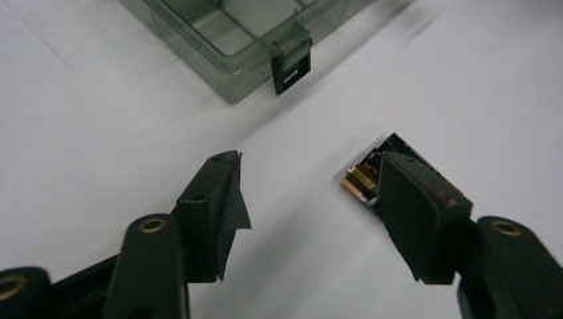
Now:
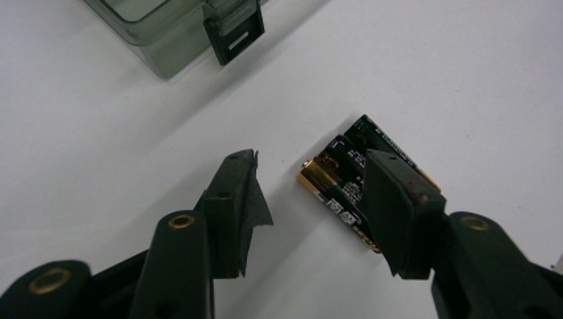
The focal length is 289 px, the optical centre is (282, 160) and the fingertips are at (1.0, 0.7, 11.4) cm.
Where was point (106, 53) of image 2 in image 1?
[184, 85]
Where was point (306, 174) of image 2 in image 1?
[349, 179]
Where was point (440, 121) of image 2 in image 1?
[455, 140]
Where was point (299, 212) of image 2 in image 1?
[344, 211]
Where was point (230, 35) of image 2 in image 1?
[288, 70]
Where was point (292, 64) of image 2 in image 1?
[331, 95]
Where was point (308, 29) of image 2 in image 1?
[342, 70]
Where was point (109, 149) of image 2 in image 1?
[186, 157]
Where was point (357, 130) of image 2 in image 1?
[390, 144]
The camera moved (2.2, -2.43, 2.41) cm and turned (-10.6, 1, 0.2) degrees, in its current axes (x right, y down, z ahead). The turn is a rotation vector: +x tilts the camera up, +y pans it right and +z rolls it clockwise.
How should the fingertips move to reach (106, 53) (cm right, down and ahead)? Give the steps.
In image 1: (184, 85)
Lens distortion: small
With the camera's turn undone = (184, 85) rotated by (10.6, -1, -0.2) degrees = (171, 24)
Disparity in x = 171 − 106 = 65 px
Pixels from centre = 171 − 282 = -111 px
Depth = (focal length × move right − pixels from centre × move ahead) / disparity = (289 × 2.2 − (-111) × 2.41) / 65 = (635.8 − (-267.51)) / 65 = 903.31 / 65 = 13.9 cm
Right of the camera = (x − centre x) × depth / focal length = (106 − 282) × 13.9 / 289 = -8.5 cm
Down from the camera = (y − centre y) × depth / focal length = (53 − 160) × 13.9 / 289 = -5.1 cm
From the fingertips = (right, down, depth) − fingertips = (-8.5, -5.1, 13.9) − (1.0, 0.7, 11.4) = (-9.5, -5.8, 2.5) cm
Between the fingers? no
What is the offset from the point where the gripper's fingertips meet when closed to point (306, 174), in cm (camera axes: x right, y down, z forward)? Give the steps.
In image 1: (349, 179)
Lens distortion: small
With the camera's turn undone = (349, 179) rotated by (10.6, -1, -0.2) degrees = (344, 125)
Disparity in y = 125 − 174 = -49 px
Pixels from centre = 125 − 160 = -35 px
Depth = (focal length × move down − pixels from centre × move ahead) / disparity = (289 × (-2.43) − (-35) × 2.41) / (-49) = (-702.27 − (-84.35)) / (-49) = -617.92 / (-49) = 12.6 cm
Right of the camera = (x − centre x) × depth / focal length = (306 − 282) × 12.6 / 289 = 1.0 cm
Down from the camera = (y − centre y) × depth / focal length = (174 − 160) × 12.6 / 289 = 0.6 cm
From the fingertips = (right, down, depth) − fingertips = (1.0, 0.6, 12.6) − (1.0, 0.7, 11.4) = (0.0, -0.1, 1.2) cm
Between the fingers? maybe
